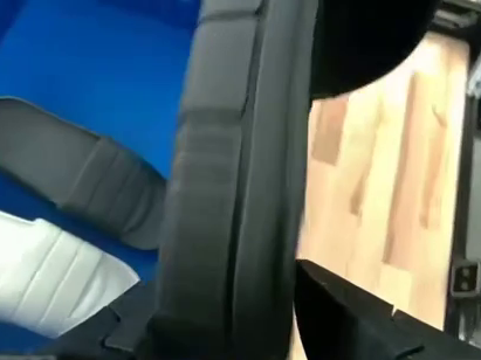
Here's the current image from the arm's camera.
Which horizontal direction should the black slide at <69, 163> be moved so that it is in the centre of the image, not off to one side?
Right.
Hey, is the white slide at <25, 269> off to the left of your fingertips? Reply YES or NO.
YES.
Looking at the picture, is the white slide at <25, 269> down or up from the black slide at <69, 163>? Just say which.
Down.
